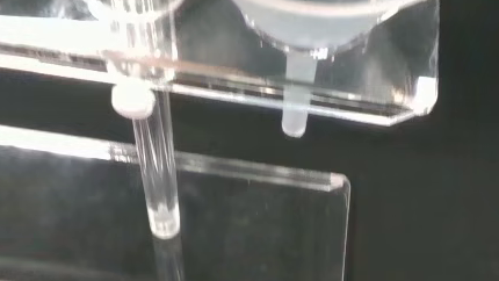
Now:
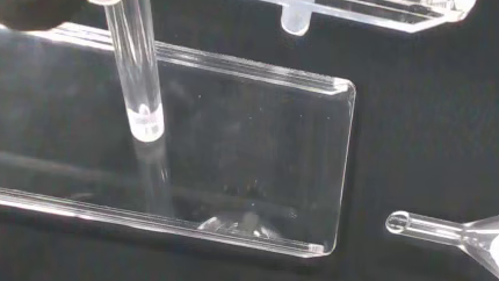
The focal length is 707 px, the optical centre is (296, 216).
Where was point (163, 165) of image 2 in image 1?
[179, 258]
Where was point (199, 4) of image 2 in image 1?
[206, 116]
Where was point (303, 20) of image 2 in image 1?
[301, 121]
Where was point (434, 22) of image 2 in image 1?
[406, 116]
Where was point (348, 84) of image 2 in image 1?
[343, 179]
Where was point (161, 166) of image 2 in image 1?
[178, 260]
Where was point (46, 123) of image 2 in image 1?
[75, 226]
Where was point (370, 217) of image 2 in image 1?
out of view
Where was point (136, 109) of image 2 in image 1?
[155, 209]
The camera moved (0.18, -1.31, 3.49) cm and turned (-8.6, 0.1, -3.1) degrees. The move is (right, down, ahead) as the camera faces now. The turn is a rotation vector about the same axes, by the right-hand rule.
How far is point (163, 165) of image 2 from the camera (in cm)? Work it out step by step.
Match in image 1: (179, 258)
Lens distortion: small
Corrected for the turn = (179, 258) rotated by (8.6, -0.1, 3.1) degrees = (178, 145)
Parallax in y = 145 - 165 = -20 px
Pixels from centre = 145 - 216 = -71 px
Depth = (focal length × move down - pixels from centre × move ahead) / parallax = (707 × (-1.31) - (-71) × 3.49) / (-20) = (-926.17 - (-247.79)) / (-20) = -678.38 / (-20) = 33.9 cm
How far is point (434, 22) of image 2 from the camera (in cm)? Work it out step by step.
Match in image 1: (406, 116)
Lens distortion: small
Corrected for the turn = (406, 116) rotated by (8.6, -0.1, 3.1) degrees = (417, 11)
Parallax in x = 417 - 434 = -17 px
Pixels from centre = 417 - 296 = 121 px
Depth = (focal length × move right - pixels from centre × move ahead) / parallax = (707 × 0.18 - 121 × 3.49) / (-17) = (127.26 - 422.29) / (-17) = -295.03 / (-17) = 17.4 cm
